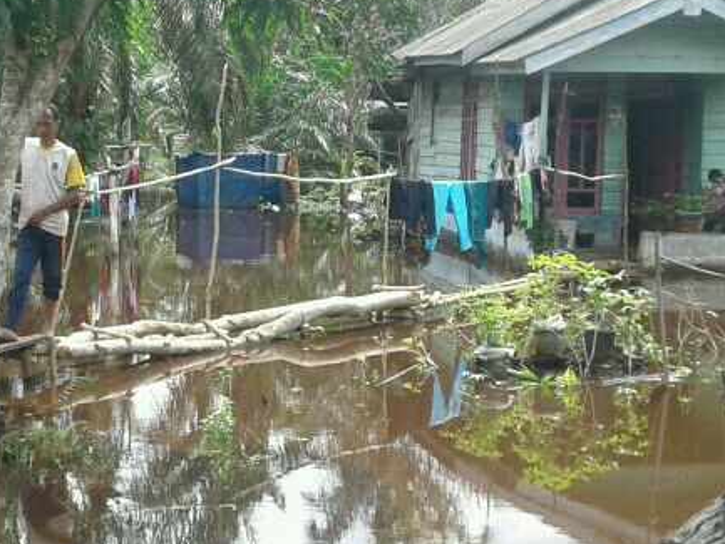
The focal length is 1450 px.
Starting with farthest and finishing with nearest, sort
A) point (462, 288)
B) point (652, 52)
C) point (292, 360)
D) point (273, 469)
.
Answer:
1. point (652, 52)
2. point (462, 288)
3. point (292, 360)
4. point (273, 469)

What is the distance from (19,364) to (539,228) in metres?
9.20

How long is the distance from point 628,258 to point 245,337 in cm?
794

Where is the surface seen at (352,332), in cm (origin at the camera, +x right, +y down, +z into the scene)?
(-10, 58, 1399)

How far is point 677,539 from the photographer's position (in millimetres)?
5583

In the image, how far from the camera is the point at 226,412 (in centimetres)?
1012

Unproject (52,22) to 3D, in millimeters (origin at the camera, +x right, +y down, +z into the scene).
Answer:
(-1828, -1476, 8498)

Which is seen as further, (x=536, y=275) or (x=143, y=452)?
(x=536, y=275)

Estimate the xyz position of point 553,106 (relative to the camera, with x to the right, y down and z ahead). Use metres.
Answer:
(2.62, -2.29, 20.77)

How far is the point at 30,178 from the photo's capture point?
404 inches

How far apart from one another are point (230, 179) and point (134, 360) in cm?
1880

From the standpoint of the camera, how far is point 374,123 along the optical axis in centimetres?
3295

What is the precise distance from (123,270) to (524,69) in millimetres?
5553

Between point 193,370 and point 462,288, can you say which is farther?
point 462,288

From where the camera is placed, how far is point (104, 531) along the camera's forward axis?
7.29 metres

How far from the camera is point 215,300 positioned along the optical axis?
52.3 feet

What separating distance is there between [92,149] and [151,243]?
10.4ft

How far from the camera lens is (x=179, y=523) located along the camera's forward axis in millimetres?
7501

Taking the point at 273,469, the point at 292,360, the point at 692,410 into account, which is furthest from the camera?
the point at 292,360

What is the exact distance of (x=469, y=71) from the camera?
21143 millimetres

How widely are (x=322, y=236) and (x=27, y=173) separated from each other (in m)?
15.3

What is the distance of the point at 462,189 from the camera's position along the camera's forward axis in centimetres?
1802

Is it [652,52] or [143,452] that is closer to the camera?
[143,452]
